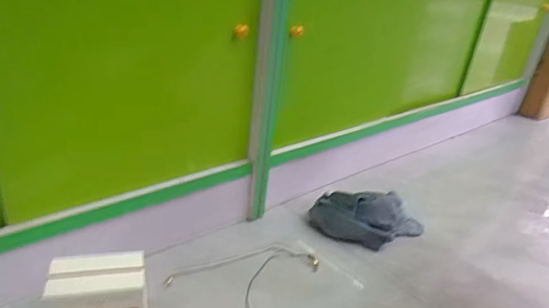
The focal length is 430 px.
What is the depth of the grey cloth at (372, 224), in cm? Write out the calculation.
Edges: (308, 223), (422, 224)
Physical size ≈ 21.9 cm
Size in the image = √((422 - 308)² + (224 - 223)²) = 114 px
Depth = focal length · physical size / size in the image = 430 · 21.9 / 114 = 82.6 cm
